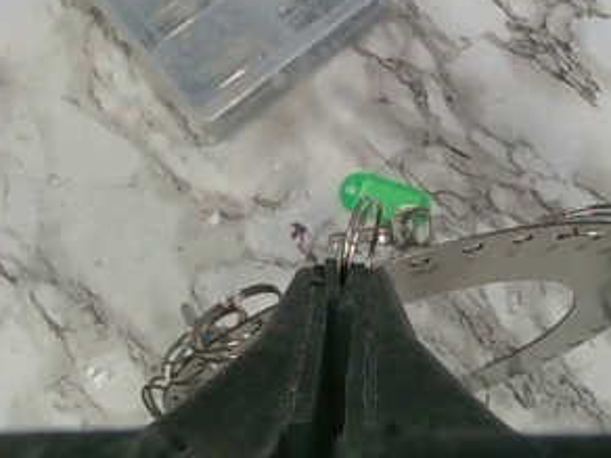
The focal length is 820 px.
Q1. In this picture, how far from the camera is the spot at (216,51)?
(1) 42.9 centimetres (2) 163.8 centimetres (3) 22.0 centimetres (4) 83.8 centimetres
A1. 1

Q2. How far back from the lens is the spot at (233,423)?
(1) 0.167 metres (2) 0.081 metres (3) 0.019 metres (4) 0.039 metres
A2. 2

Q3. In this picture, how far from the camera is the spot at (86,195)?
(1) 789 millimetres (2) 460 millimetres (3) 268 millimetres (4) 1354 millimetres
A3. 2

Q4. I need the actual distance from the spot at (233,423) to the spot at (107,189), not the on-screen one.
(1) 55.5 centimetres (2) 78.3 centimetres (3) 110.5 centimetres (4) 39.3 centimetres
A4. 4

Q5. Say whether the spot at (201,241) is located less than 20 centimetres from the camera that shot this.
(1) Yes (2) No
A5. 2

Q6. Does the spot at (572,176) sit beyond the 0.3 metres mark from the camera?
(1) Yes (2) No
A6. 1

